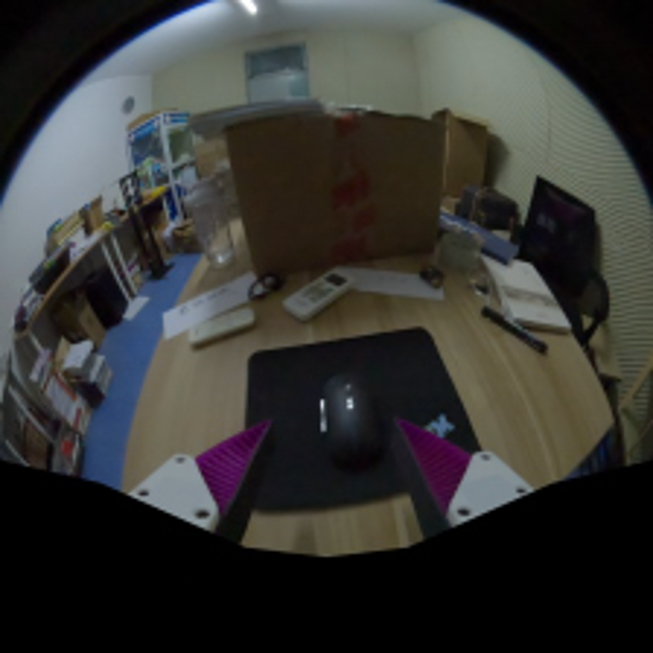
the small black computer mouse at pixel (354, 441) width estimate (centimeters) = 4.8
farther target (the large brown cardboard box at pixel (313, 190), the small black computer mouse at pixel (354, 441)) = large brown cardboard box
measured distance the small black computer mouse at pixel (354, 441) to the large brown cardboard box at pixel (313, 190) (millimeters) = 385
